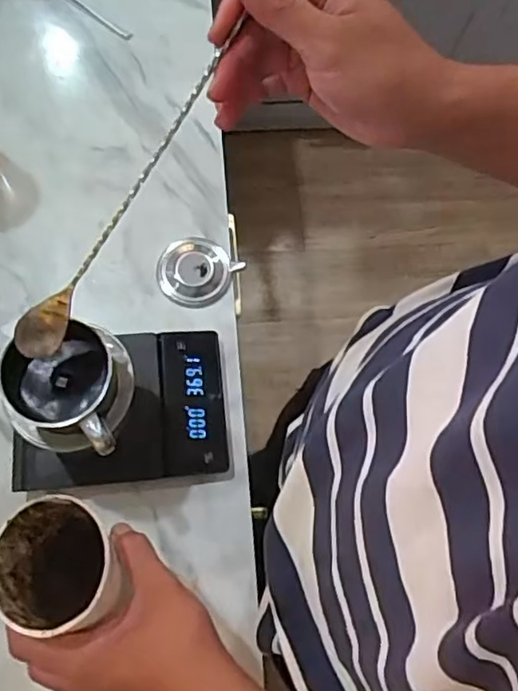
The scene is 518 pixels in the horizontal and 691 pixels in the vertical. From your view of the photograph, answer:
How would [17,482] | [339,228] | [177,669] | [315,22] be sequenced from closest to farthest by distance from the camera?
[315,22], [177,669], [17,482], [339,228]

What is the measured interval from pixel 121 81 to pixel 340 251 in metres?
0.955

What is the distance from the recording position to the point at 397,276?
157.2 cm

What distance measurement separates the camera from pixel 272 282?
151.2cm

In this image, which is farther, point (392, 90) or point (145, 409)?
point (145, 409)

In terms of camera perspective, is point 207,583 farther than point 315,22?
Yes

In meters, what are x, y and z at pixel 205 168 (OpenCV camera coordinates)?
(-0.057, -0.187, 0.640)

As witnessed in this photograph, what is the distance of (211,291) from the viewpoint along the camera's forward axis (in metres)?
0.625

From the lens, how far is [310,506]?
0.373m

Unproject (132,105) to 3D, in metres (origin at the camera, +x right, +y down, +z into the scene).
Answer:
(-0.142, -0.268, 0.666)

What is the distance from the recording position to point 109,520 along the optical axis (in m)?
0.547

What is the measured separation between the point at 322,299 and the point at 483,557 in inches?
50.69

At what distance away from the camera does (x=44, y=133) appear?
2.137 ft

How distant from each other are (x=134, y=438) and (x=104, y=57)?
1.441 ft

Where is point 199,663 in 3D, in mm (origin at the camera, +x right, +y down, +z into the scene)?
(-37, 191, 396)

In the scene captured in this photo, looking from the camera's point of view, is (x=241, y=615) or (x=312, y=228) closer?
(x=241, y=615)

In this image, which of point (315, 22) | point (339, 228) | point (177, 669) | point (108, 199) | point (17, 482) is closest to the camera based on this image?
point (315, 22)

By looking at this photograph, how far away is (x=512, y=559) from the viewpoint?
239 millimetres

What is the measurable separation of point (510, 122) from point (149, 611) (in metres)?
0.364

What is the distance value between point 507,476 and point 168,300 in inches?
16.40

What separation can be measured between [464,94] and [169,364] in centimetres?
34.4

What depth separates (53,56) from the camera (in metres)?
0.678

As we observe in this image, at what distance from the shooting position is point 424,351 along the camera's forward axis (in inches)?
12.43
